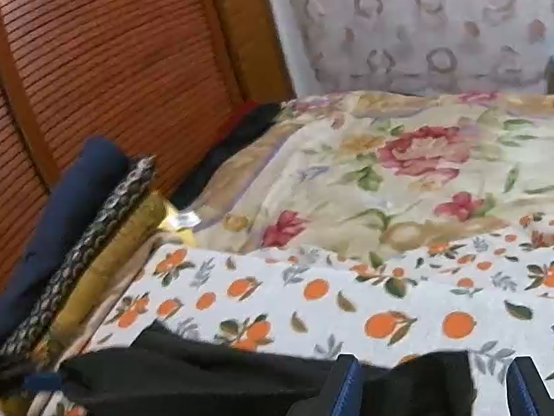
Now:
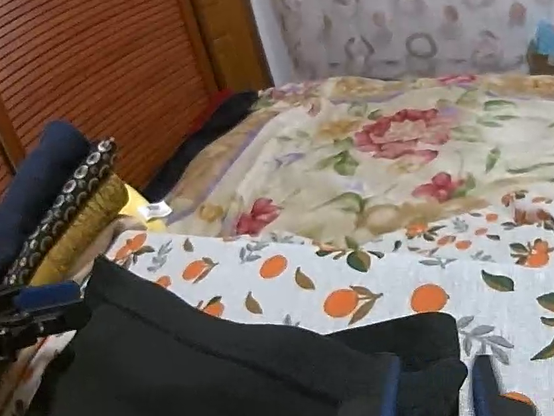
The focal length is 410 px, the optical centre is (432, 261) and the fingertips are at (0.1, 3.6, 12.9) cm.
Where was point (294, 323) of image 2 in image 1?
[337, 342]
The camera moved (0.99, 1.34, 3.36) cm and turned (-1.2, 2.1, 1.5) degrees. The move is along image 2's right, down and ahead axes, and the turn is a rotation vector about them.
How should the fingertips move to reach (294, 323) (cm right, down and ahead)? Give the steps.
Match in image 1: (337, 342)
Lens distortion: too large to triangulate
Depth ≈ 22.4 cm
Right of the camera ≈ -8.0 cm
Down from the camera ≈ 3.6 cm
Offset = (right, down, depth) - fingertips = (-8.0, 3.6, 22.4) - (0.1, 3.6, 12.9) = (-8.1, 0.0, 9.5) cm
Between the fingers? no
